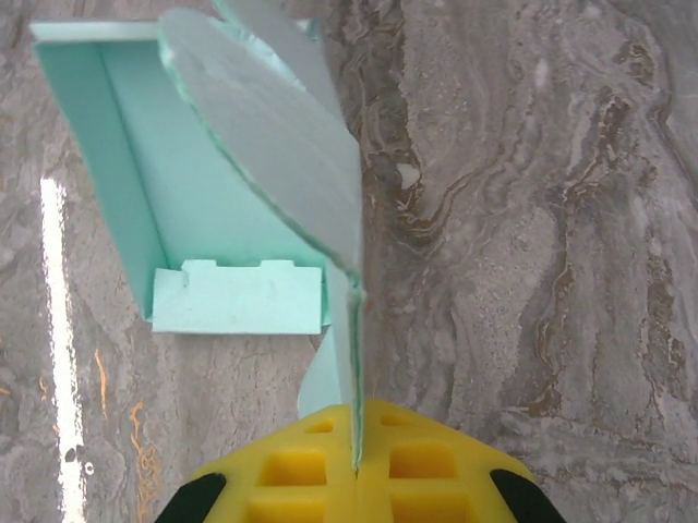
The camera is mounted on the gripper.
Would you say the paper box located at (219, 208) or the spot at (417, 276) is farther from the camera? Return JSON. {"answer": "spot at (417, 276)"}
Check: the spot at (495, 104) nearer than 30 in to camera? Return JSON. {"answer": true}
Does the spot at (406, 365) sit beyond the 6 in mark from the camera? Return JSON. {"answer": true}
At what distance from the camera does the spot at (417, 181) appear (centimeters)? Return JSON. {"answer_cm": 33.4}
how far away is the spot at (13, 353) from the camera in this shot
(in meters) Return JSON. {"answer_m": 0.244}
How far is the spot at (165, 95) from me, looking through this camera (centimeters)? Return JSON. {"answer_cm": 18.0}
